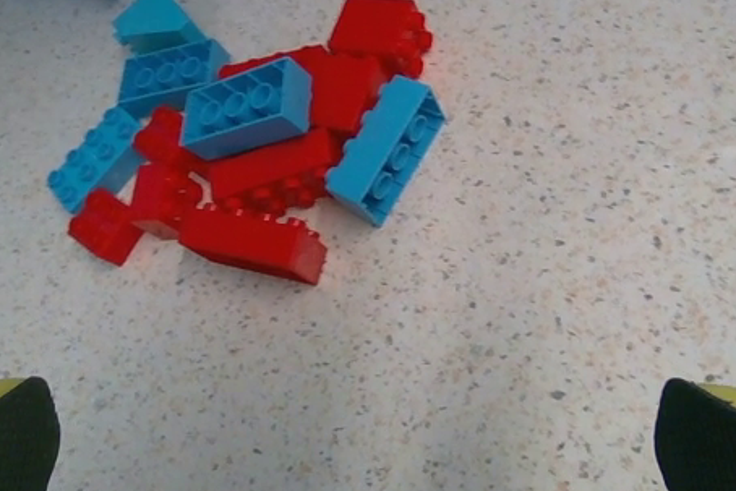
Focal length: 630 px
How far is the light blue brick at (104, 161) from me, looking through this camera?
around 14.2 inches
Q: lateral offset of the light blue brick at (104, 161) from the end effector's fingertips.
5.7 inches to the left
